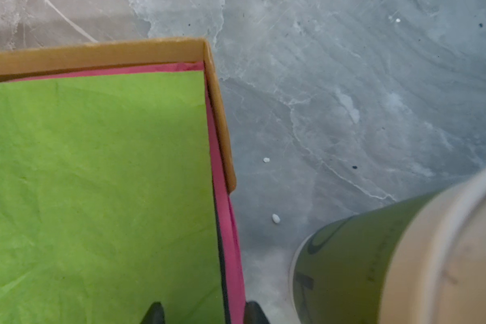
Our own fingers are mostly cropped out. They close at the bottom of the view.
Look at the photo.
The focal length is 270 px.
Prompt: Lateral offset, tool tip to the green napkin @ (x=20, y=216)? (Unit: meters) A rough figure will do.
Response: Left 0.08m.

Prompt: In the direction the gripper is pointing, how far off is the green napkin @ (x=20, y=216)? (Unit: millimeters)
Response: 29mm.

